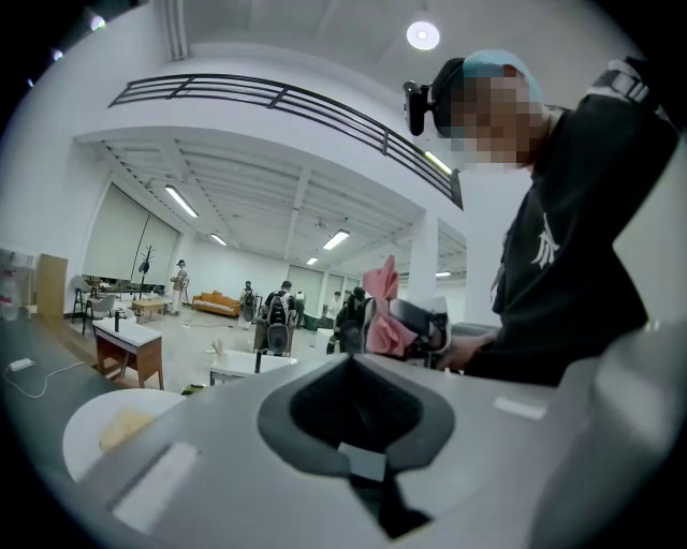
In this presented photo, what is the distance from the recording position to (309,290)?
21.130ft

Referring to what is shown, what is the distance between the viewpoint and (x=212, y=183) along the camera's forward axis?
2.11 metres

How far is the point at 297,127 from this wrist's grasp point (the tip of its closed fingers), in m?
1.99

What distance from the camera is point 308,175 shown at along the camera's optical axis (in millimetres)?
1705

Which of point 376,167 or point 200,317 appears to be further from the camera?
point 200,317

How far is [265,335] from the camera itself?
9.517 ft

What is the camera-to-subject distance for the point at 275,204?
269.1 cm

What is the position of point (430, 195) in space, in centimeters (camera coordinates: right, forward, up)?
(113.8, 195.9, 107.5)

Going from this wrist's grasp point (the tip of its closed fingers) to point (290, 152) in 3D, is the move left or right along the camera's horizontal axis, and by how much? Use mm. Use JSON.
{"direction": "left", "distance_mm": 560}

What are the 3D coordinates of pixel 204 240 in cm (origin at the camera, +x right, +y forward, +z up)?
(-561.9, 506.0, 129.7)

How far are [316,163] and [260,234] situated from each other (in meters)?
3.62

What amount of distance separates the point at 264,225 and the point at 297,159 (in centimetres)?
276.2

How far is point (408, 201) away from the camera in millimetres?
1770

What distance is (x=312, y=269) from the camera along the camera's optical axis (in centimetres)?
654.2

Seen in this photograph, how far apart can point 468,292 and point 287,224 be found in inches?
147.28

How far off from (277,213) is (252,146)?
1.91 meters

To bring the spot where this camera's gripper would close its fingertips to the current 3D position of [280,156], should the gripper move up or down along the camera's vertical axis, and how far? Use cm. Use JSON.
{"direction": "up", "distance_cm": 122.8}

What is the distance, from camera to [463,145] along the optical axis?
2934mm

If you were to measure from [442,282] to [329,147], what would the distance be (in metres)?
5.14

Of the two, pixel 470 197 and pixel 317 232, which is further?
pixel 317 232

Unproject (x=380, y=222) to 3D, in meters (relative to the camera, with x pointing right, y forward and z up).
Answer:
(0.601, 2.893, 0.952)

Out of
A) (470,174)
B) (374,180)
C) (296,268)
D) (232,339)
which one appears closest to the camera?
(374,180)

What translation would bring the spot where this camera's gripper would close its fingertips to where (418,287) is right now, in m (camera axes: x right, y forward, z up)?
(0.809, 1.689, -0.113)

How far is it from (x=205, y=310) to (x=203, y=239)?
2.73 meters

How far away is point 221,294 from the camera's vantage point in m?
5.26

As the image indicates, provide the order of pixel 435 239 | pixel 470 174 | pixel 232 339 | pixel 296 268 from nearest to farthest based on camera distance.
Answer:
pixel 435 239 → pixel 470 174 → pixel 232 339 → pixel 296 268

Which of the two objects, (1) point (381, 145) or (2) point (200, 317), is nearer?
(1) point (381, 145)
